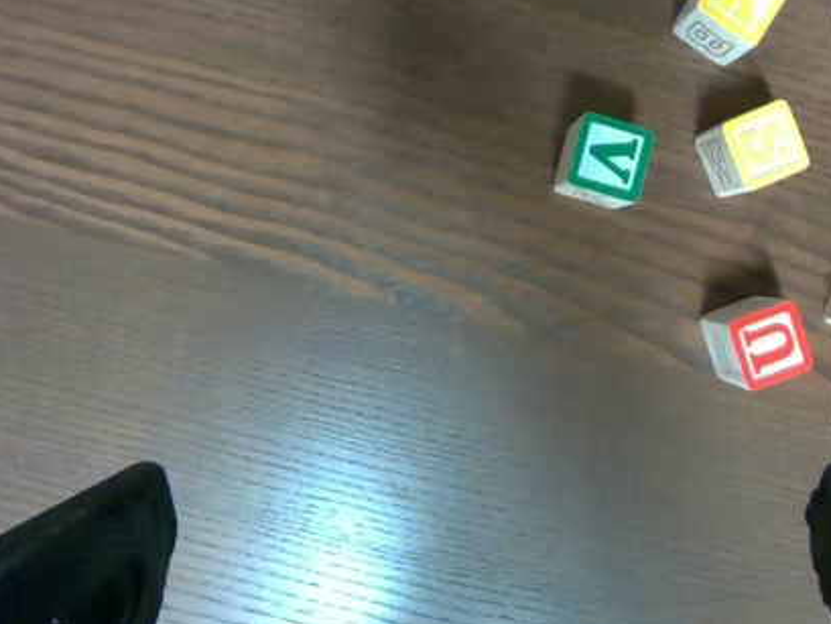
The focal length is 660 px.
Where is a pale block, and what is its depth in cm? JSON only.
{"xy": [606, 157], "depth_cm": 26.3}
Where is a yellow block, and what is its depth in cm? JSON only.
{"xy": [740, 1], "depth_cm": 26.6}
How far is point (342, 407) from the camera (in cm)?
28.7
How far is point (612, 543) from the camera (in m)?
0.297
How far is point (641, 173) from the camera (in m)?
0.264
